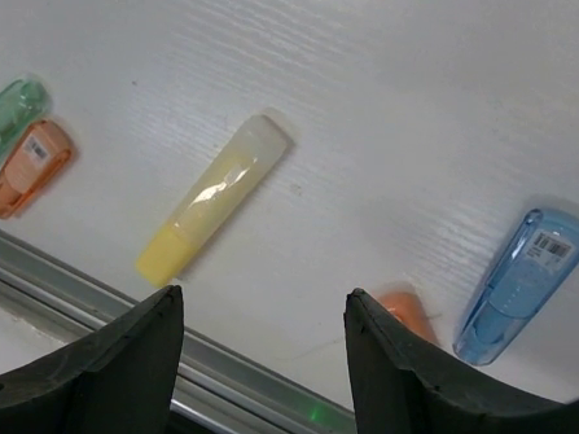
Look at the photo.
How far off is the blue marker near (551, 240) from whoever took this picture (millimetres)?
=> 205 millimetres.
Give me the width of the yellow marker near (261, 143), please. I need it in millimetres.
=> 24 millimetres.
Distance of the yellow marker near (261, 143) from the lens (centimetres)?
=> 24.1 centimetres.
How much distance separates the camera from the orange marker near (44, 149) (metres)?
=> 0.282 metres.
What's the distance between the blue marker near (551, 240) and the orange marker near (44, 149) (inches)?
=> 10.2 inches.
